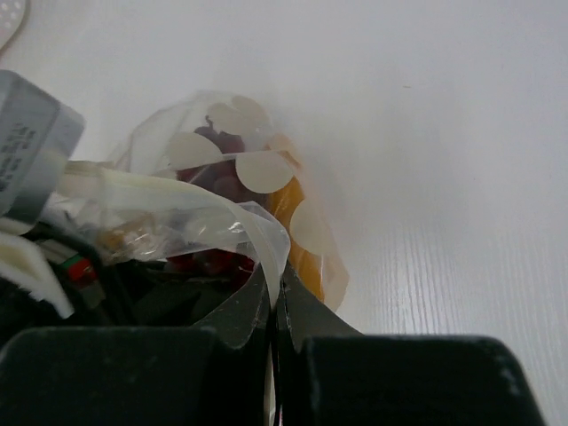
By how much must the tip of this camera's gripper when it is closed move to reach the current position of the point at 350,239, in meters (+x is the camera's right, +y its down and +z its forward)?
(0.058, -0.001, 0.134)

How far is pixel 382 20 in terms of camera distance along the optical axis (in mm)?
305

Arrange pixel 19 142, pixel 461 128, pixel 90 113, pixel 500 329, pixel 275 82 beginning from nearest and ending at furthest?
pixel 19 142 < pixel 500 329 < pixel 461 128 < pixel 275 82 < pixel 90 113

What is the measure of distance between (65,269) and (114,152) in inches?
9.09

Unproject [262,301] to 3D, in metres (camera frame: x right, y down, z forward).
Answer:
(-0.006, 0.024, 0.096)

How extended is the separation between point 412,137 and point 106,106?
283mm

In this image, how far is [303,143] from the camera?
11.77 inches

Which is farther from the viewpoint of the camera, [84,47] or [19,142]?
[84,47]

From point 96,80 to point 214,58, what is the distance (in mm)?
120

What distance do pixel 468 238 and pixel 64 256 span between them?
10.55 inches

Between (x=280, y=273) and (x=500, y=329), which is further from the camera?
(x=500, y=329)

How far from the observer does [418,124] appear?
289 mm

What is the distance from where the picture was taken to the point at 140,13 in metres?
0.340

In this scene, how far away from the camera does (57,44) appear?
34.9cm

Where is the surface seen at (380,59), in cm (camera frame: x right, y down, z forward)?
(8.4, -13.6, 30.0)

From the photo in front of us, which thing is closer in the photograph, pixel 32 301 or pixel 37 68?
pixel 32 301

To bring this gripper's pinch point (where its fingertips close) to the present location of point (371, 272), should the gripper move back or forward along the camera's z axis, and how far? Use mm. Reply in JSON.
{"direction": "forward", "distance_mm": 128}

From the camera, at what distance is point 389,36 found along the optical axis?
302 millimetres

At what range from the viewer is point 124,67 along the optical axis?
1.096 feet

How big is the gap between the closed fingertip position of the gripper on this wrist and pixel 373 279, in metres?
0.151

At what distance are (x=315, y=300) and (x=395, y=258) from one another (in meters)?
0.196

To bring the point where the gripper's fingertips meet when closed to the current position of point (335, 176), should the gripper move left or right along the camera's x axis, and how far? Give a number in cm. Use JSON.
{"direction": "right", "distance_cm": 4.7}

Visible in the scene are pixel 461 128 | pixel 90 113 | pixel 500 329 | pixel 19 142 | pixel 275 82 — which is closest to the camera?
pixel 19 142

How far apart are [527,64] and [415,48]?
90 mm

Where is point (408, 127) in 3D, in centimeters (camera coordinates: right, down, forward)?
(10.4, -7.4, 28.9)

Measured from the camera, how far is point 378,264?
0.277m

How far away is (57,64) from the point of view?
345 mm
